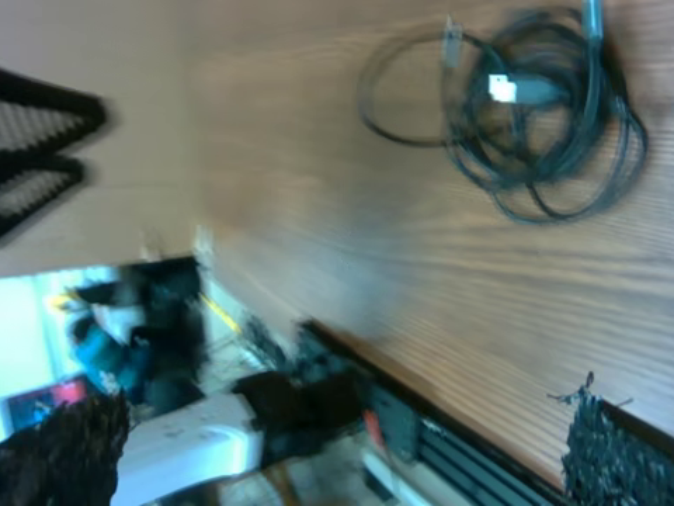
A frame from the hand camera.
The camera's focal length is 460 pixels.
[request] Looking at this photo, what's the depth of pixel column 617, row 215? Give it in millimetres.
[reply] Approximately 287 mm.
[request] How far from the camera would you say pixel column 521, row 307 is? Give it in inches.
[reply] Approximately 14.1 in.
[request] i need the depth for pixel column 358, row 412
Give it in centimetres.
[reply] Approximately 51.0 cm.
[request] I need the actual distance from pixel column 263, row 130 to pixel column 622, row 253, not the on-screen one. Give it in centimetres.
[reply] Approximately 51.5 cm.
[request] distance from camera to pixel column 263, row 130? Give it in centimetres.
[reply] Approximately 67.1 cm.
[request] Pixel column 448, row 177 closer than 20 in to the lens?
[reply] Yes.
